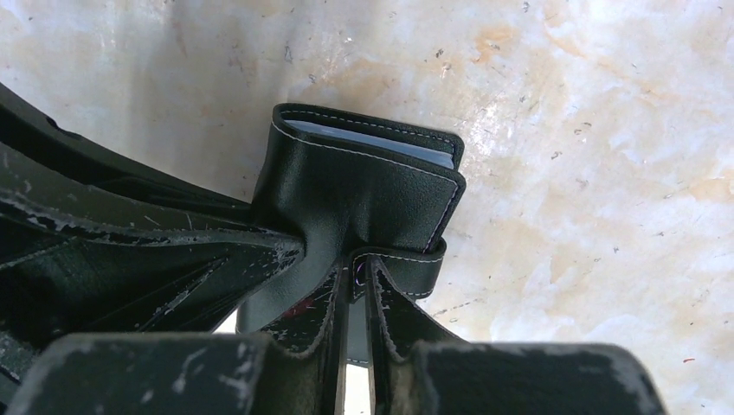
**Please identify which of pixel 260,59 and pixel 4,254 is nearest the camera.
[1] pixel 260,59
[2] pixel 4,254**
2

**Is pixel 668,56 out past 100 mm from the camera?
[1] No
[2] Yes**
2

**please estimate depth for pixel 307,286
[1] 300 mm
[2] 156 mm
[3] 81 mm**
2

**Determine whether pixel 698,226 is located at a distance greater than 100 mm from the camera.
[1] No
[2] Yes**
2

